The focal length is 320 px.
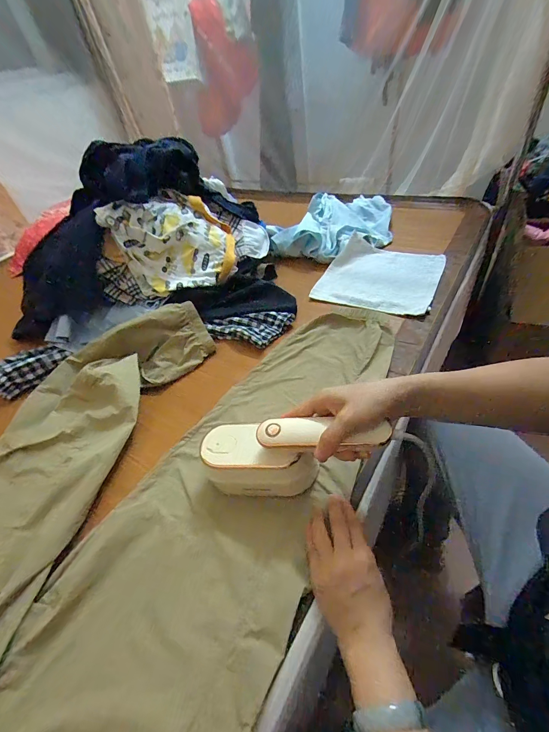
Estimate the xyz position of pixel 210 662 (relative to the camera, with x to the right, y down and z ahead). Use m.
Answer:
(-0.059, 0.273, 0.299)

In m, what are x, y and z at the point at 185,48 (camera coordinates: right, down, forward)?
(-0.344, -1.232, 1.258)

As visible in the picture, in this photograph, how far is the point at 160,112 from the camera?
1.468 meters

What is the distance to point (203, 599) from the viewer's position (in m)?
0.336

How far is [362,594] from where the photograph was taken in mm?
307

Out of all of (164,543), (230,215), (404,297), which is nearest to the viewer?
(164,543)

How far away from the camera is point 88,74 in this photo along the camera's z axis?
1.206 metres

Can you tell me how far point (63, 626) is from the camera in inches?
12.96

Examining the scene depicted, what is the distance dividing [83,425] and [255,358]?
0.987 feet

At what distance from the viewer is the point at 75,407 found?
0.532 metres

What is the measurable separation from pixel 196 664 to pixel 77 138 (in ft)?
5.485

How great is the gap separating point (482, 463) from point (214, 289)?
551mm

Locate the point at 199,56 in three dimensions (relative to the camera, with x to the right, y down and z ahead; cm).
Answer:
(-29.3, -120.7, 126.7)

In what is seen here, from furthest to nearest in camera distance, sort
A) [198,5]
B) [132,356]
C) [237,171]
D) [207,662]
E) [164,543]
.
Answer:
[237,171]
[198,5]
[132,356]
[164,543]
[207,662]

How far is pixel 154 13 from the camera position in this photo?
120.3cm

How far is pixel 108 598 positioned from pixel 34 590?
84mm

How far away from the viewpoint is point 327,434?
1.066 ft

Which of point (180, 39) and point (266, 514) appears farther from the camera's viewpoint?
point (180, 39)

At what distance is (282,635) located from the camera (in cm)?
30.2

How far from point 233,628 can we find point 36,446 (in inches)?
15.75

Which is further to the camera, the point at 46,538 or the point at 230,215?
the point at 230,215

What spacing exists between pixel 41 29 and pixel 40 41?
31mm

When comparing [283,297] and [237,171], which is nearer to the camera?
[283,297]
